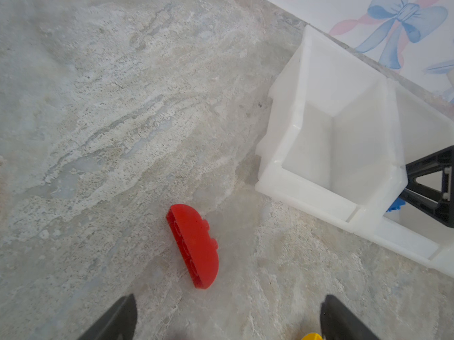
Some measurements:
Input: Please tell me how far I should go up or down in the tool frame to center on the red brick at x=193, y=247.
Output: down by 35 mm
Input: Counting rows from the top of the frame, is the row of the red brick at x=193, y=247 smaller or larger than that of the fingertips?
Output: smaller
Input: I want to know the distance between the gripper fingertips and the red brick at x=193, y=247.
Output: around 84 mm
